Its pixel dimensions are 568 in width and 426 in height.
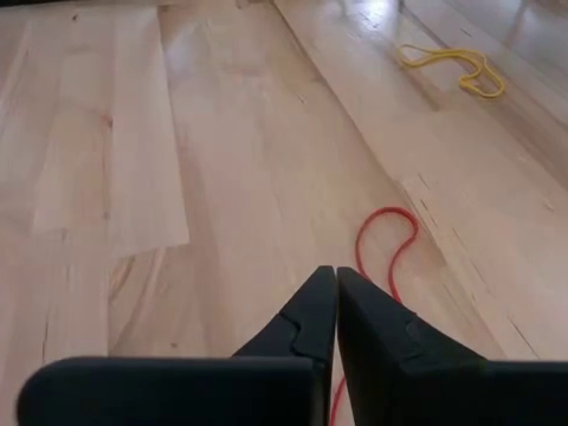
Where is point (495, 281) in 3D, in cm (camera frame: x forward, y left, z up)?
(20.6, -11.8, -3.8)

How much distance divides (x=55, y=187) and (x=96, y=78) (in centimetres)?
14.2

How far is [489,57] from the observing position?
0.374m

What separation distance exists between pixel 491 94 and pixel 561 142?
7.4 centimetres

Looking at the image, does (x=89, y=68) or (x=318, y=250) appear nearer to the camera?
(x=318, y=250)

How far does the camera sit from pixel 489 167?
26.8 cm

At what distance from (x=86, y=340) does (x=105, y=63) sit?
0.286m

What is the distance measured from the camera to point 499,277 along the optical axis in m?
0.208

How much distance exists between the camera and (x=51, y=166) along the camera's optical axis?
0.280 meters

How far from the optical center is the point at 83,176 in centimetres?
27.2

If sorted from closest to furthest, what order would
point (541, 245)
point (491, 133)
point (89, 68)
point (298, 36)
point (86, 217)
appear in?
point (541, 245) < point (86, 217) < point (491, 133) < point (89, 68) < point (298, 36)

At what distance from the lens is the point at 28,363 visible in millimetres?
187

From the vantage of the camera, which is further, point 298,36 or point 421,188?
point 298,36

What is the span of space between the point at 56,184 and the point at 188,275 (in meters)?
0.126

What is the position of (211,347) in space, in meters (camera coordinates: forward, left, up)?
(0.188, 0.035, -0.066)

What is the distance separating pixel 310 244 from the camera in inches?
8.97

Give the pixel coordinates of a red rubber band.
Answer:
(385, 256)

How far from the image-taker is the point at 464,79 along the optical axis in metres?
0.347
